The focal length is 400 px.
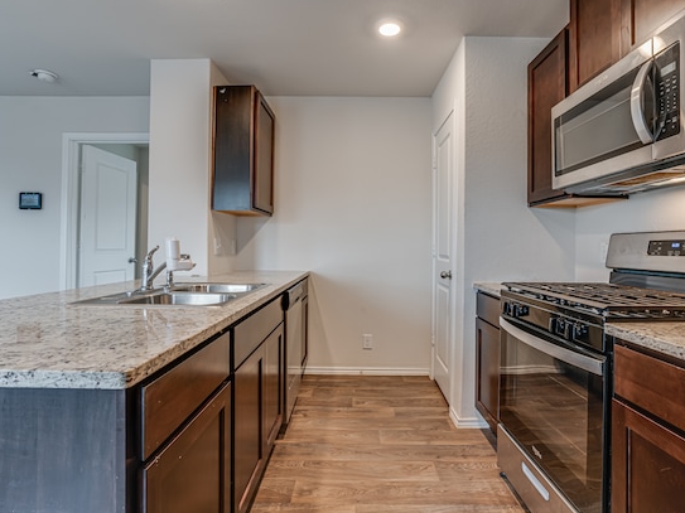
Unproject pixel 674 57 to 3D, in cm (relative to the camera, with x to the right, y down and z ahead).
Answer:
(99, -60, 115)

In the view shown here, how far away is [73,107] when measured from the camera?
3.43 meters

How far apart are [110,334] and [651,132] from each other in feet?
5.39

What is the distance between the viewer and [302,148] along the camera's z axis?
3.36m

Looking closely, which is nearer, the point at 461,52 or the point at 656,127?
the point at 656,127

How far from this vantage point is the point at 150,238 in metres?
2.76

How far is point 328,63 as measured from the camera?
2.74 meters

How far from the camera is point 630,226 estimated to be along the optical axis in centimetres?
188

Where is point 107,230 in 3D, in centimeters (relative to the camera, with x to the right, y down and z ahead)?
(-210, -24, 368)

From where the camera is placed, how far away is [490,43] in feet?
7.67

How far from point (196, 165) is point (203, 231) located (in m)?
0.45

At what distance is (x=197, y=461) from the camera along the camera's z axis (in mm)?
1018

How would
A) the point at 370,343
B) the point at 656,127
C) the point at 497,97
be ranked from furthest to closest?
1. the point at 370,343
2. the point at 497,97
3. the point at 656,127

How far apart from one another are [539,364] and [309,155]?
2476 millimetres

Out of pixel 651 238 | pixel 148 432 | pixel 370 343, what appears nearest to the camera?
pixel 148 432

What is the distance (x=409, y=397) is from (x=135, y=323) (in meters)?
2.21

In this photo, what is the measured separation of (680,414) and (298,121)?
3119 mm

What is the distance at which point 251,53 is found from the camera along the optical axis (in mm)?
2631

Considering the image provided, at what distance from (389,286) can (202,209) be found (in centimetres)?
157

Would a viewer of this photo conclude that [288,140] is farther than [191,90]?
Yes

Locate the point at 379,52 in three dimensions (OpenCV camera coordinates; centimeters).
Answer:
(24, -131, 254)

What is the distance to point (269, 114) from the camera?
3.13 metres

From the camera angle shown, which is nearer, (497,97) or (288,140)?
(497,97)
